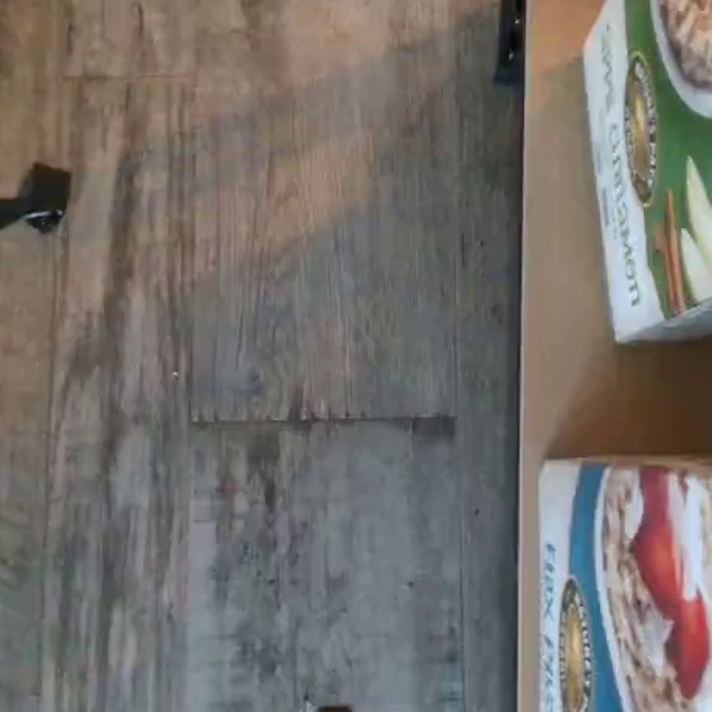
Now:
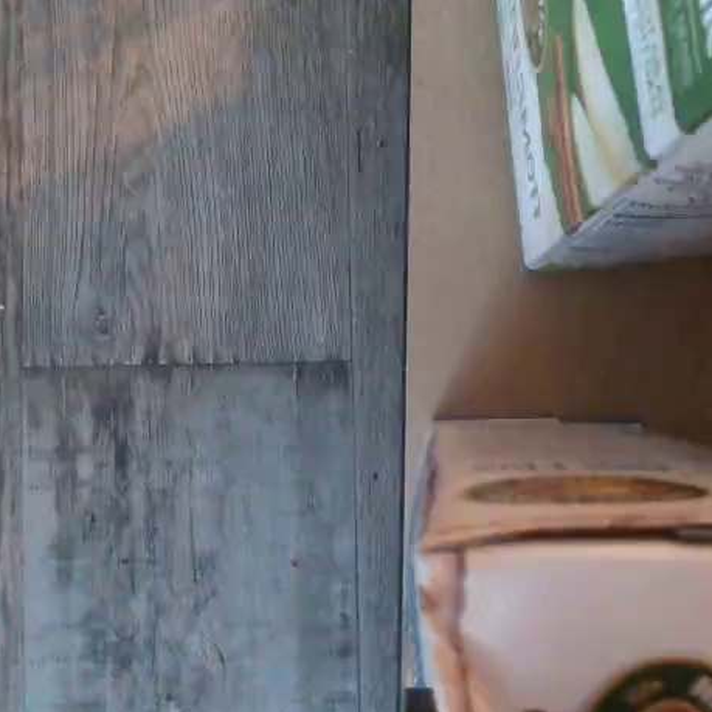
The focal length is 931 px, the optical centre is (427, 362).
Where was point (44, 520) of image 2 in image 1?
[205, 547]
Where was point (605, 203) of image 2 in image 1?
[707, 300]
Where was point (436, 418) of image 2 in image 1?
[545, 456]
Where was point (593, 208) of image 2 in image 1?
[696, 302]
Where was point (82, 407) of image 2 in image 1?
[239, 454]
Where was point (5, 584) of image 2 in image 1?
[171, 601]
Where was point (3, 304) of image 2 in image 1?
[177, 371]
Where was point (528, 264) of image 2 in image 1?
[618, 339]
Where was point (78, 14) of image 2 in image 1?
[240, 142]
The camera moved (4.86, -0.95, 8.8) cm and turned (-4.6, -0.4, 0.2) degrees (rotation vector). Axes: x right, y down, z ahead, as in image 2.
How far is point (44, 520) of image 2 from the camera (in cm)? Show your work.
Match in image 1: (205, 547)
Lens distortion: small
With the camera's turn undone = (205, 547) rotated by (4.6, 0.4, -0.2) degrees = (215, 471)
Shift in x = 215 - 44 = 171 px
Pixels from centre = 215 - 427 = -212 px
Depth = (focal length × move right - pixels from centre × move ahead) / shift = (931 × 4.86 - (-212) × 8.8) / 171 = (4524.66 - (-1865.6)) / 171 = 6390.26 / 171 = 37.4 cm
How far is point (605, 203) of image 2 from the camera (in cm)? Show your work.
Match in image 1: (707, 300)
Lens distortion: small
With the camera's turn undone = (707, 300) rotated by (4.6, 0.4, -0.2) degrees = (716, 223)
Shift in x = 716 - 605 = 111 px
Pixels from centre = 716 - 427 = 289 px
Depth = (focal length × move right - pixels from centre × move ahead) / shift = (931 × 4.86 - 289 × 8.8) / 111 = (4524.66 - 2543.2) / 111 = 1981.46 / 111 = 17.9 cm
